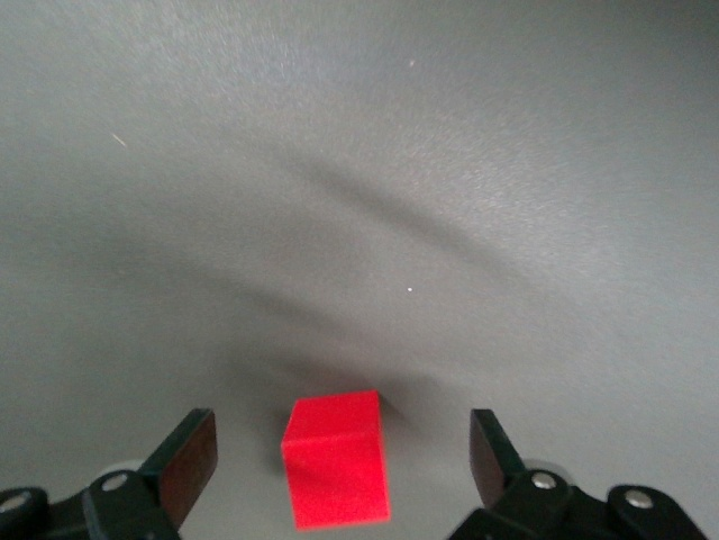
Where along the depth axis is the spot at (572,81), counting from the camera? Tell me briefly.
About 172 mm from the camera.

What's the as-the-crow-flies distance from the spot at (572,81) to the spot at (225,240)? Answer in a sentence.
I get 154 mm.

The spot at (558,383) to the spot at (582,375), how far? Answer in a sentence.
They're about 11 mm apart.

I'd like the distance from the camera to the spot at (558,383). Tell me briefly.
Looks like 189 mm.

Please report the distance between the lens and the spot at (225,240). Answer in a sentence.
The spot at (225,240) sits about 178 mm away.

